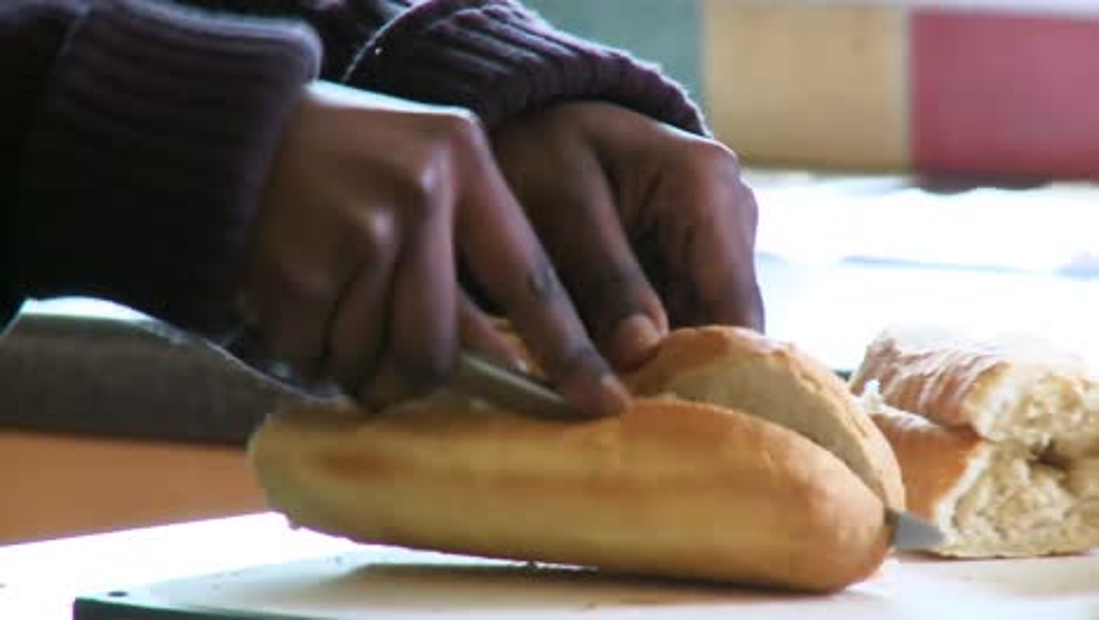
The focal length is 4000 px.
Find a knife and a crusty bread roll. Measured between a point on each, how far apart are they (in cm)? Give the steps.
Knife: at (555, 409), depth ≈ 132.5 cm
Crusty bread roll: at (607, 480), depth ≈ 130.3 cm
Offset in the image plane ≈ 2.8 cm
Depth offset = 132.5 − 130.3 = 2.2 cm
Straight-line distance = √(offset in the image plane² + depth offset²) = √(2.8² + 2.2²) = 3.6 cm
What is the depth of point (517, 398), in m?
1.324
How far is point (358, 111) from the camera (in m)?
1.258
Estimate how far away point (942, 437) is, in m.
1.464
